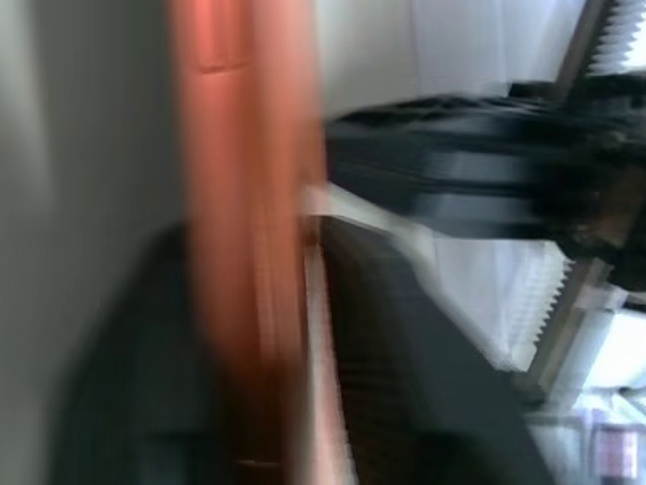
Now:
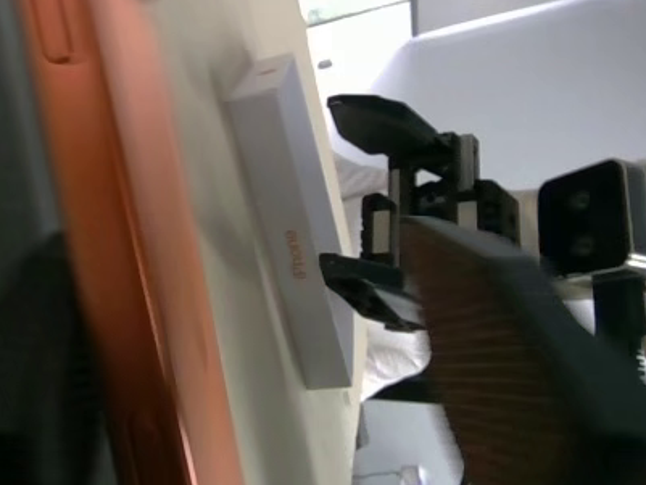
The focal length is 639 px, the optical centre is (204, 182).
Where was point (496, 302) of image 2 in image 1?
on the gripper
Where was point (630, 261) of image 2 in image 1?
out of view
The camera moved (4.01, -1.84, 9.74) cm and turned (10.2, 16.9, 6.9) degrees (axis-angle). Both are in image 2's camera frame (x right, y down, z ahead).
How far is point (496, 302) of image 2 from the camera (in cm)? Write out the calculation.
Match in image 1: it moves with the camera, so can't triangulate
Estimated depth ~ 7.4 cm
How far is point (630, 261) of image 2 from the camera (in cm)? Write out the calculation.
Match in image 1: out of view, so can't triangulate
Estimated depth ~ 22.5 cm
